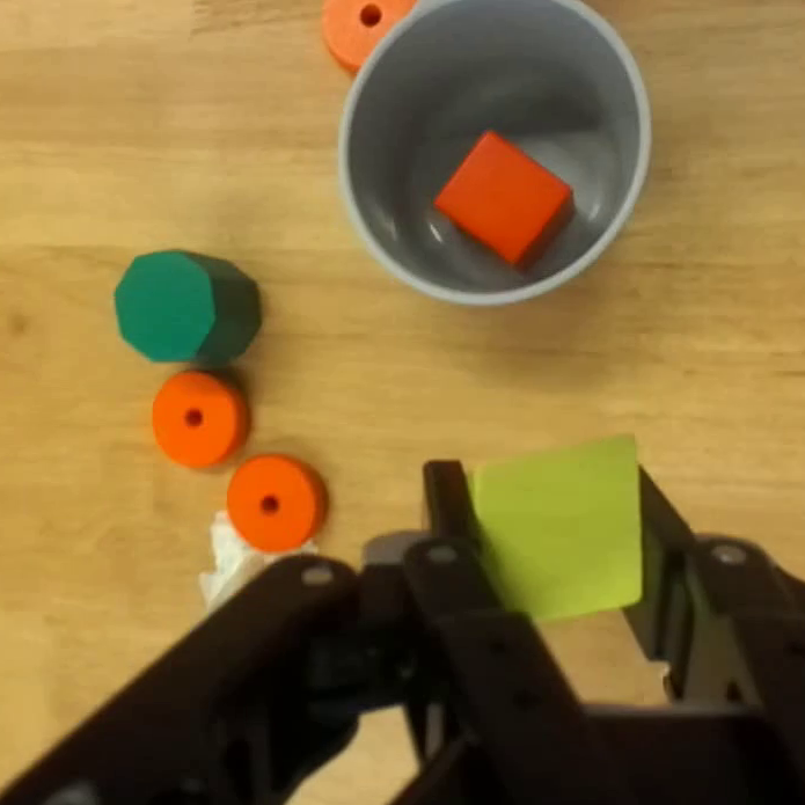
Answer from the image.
Would a hand coming straight in from the left edge of the frame pass the green block at (173, 307)'s horizontal position before reaching the red block at (503, 199)'s?
yes

If the image were rotated 180 degrees, which side of the red block at (503, 199) would the green block at (173, 307) be on, left or right?
right

If each object's y is its pixel distance from the top edge of the image, which is farther from zero, the green block at (173, 307) or the yellow block at (565, 532)?
the yellow block

Would the lens need a longer focus distance for the yellow block at (565, 532) than for the green block at (173, 307)?
no

Splitting the image down the middle and listing items per half, on which half's list, right or left, does the yellow block at (565, 532) appear?
right

